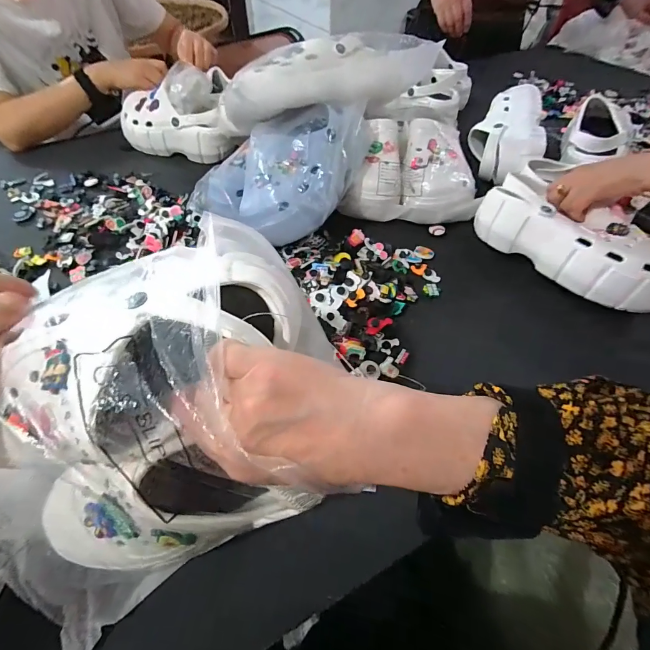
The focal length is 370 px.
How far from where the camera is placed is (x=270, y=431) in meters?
0.19

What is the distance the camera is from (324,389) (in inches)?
7.64

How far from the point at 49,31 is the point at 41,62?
66 millimetres

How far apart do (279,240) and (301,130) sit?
0.16 metres

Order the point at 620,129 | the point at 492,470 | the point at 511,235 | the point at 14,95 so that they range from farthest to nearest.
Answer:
the point at 14,95
the point at 620,129
the point at 511,235
the point at 492,470

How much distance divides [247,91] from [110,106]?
448 mm

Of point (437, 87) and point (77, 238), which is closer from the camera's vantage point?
point (77, 238)

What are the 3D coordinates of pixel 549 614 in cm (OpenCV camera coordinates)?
(23.3, 30.2, 38.2)

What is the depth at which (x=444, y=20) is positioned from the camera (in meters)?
0.91

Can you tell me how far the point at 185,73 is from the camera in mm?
683

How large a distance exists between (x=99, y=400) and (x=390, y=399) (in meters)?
0.17

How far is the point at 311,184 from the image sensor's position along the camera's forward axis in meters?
0.51

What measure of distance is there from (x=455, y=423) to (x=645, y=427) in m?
0.10

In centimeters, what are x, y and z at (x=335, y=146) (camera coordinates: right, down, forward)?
(1.6, -26.0, 53.4)

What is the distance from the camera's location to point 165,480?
8.62 inches

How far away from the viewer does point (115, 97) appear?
2.535 ft

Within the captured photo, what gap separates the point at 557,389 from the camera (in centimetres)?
20.2

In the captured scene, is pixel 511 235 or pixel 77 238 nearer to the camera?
pixel 511 235

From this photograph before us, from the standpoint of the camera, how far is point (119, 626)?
0.30 m

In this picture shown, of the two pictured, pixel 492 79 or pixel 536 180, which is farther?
pixel 492 79

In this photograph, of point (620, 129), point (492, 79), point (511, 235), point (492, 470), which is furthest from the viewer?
point (492, 79)

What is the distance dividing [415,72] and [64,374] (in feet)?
2.21

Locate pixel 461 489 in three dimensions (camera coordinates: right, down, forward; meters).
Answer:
(0.068, 0.081, 0.182)
